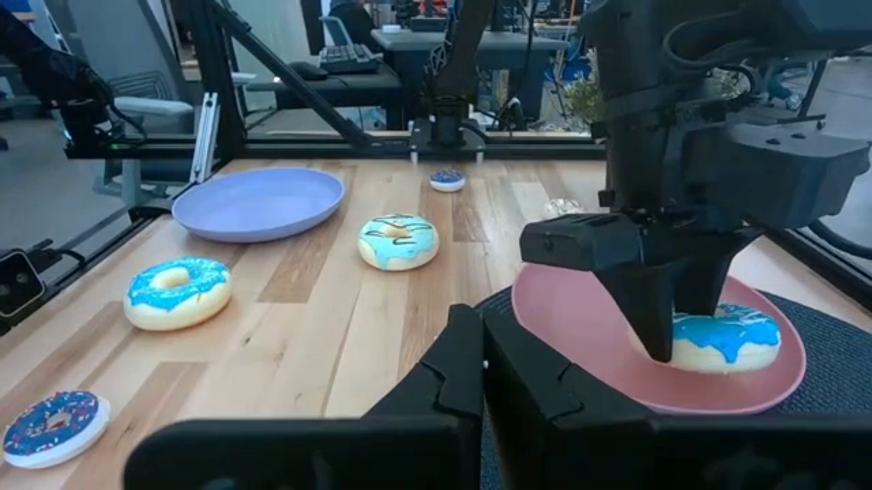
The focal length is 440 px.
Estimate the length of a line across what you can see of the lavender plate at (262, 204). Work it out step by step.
Real size ≈ 18.6 cm
Opposite edges: (176, 219), (344, 191)
Apparent size = sqrt((344 - 176)^2 + (219 - 191)^2) = 170 px
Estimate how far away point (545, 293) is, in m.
0.363
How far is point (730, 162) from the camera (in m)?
0.189
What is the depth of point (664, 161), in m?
0.213
